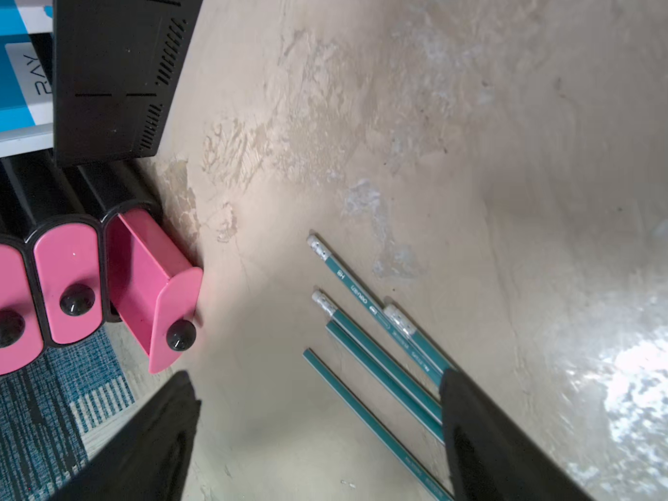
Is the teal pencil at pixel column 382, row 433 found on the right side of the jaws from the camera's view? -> yes
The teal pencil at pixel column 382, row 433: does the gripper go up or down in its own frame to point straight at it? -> down
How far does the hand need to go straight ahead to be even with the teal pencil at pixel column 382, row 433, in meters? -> around 0.069 meters
